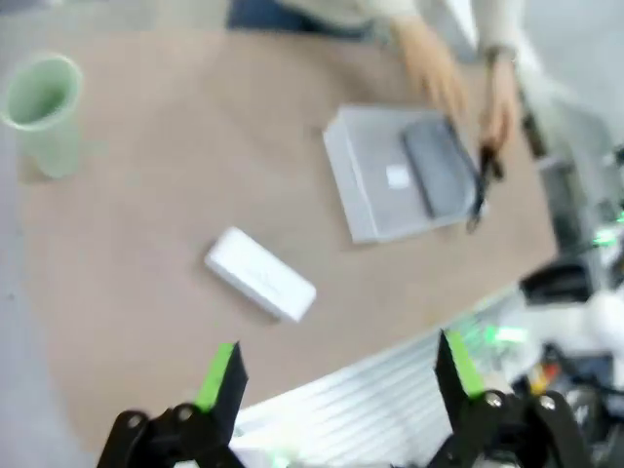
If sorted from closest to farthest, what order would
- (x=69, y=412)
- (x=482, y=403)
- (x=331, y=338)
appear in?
1. (x=482, y=403)
2. (x=69, y=412)
3. (x=331, y=338)

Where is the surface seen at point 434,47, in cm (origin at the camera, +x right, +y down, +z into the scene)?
(18.0, -28.4, 44.9)

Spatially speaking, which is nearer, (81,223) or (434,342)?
(81,223)

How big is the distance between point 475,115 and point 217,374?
89.9cm

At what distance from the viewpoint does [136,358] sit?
1.267ft

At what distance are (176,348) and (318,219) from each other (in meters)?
0.276

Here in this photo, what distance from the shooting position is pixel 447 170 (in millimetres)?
595

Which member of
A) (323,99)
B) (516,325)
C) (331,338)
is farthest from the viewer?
(516,325)

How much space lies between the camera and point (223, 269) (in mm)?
395

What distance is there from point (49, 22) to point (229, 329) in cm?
172.3

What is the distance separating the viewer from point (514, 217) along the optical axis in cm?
78.5

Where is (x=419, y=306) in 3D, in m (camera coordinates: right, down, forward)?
(0.187, 0.118, 0.593)

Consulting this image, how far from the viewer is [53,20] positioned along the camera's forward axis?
1.096m

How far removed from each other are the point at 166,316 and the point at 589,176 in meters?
2.031

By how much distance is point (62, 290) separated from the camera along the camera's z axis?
35.8 cm

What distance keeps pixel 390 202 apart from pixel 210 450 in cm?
56.4

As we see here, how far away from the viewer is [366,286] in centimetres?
55.2

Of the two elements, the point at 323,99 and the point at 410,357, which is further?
the point at 410,357

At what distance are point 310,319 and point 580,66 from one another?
3.577m

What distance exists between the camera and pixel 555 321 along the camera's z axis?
0.729m

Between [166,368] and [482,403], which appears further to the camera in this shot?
[166,368]

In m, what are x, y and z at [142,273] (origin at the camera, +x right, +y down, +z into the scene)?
(-0.214, 0.043, 0.410)

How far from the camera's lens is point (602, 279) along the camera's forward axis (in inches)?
55.63
